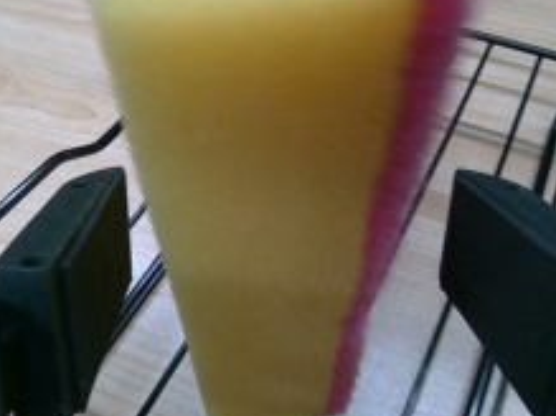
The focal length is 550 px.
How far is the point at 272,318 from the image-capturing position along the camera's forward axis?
0.084 meters

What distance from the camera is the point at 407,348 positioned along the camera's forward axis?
0.570 ft

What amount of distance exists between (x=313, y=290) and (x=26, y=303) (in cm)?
3.8

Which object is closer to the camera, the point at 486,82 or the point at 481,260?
the point at 481,260

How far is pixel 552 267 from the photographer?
0.078m

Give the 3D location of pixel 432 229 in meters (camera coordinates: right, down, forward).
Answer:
(0.054, 0.007, 0.199)

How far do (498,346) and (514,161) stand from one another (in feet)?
0.469

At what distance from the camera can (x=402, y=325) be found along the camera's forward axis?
7.02 inches

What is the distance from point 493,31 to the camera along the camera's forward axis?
266 millimetres

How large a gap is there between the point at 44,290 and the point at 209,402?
0.175ft

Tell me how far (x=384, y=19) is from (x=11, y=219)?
7.61 inches

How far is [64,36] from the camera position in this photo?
27.1cm

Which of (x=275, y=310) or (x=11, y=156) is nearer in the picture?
(x=275, y=310)

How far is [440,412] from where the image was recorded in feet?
0.530

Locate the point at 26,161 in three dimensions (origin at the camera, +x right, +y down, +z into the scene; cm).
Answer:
(-10.4, -1.9, 22.1)

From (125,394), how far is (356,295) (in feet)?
0.364

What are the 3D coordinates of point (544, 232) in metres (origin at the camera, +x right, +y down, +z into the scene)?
(0.038, 0.003, 0.082)

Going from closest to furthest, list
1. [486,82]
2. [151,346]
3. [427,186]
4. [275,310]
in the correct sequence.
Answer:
[275,310] → [151,346] → [427,186] → [486,82]

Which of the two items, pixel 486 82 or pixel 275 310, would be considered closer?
pixel 275 310

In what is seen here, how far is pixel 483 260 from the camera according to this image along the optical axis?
94 millimetres

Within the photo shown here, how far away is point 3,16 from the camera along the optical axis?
283mm

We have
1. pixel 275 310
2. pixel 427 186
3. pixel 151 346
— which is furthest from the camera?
pixel 427 186

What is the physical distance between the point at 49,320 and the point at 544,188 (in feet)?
0.609
